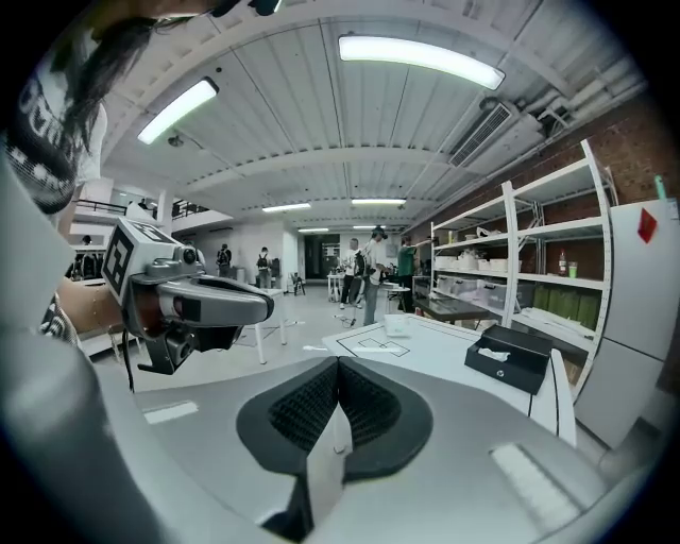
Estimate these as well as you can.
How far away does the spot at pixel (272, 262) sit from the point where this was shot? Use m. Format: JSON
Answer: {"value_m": 5.36}
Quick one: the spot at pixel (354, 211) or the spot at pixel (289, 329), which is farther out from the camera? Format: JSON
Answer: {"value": "spot at pixel (354, 211)"}
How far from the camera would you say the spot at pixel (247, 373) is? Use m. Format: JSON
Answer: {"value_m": 1.40}
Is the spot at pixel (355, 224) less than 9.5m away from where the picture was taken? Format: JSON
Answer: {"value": true}
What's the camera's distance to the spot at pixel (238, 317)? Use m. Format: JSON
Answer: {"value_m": 0.13}
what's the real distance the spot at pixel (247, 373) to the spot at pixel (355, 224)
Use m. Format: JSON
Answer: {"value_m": 5.14}
